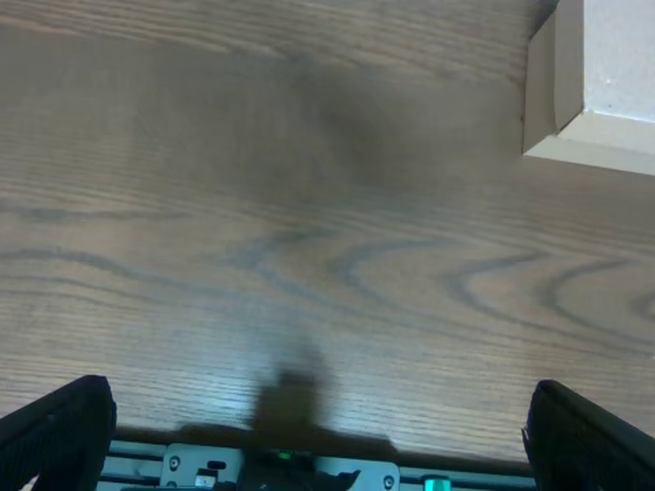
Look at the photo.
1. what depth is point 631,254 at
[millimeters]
455
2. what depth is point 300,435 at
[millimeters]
399
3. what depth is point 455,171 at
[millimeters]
458
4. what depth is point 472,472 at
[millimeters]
401
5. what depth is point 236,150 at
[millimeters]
445
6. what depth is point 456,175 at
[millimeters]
457
